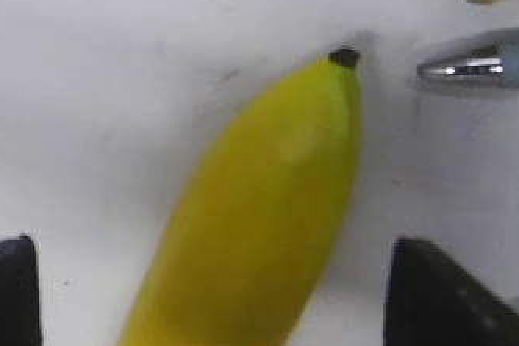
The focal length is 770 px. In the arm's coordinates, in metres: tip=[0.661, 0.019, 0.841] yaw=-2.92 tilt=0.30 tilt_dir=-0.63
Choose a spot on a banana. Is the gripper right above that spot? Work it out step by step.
Banana: at (261, 209)
Where the gripper would land: (248, 226)
Error right in the image ≈ 0.003 m
Error up in the image ≈ 0.004 m
Image right, in the arm's axes = (cos(yaw), sin(yaw)) = (cos(-2.92), sin(-2.92)) = (-0.976, -0.220)
Image up, in the arm's axes = (-sin(yaw), cos(yaw)) = (0.220, -0.976)
Move = error right × image right + error up × image up = 0.003 × (-0.976, -0.220) + 0.004 × (0.220, -0.976) = (-0.002, -0.005) m
Target = tip + move = (0.661, 0.019) + (-0.002, -0.005) = (0.659, 0.014) m
Distance to move = √((-0.002)² + (-0.005)²) = 0.005 m
Lined up (within 0.02 m)? 0.005 < 0.02, so yes
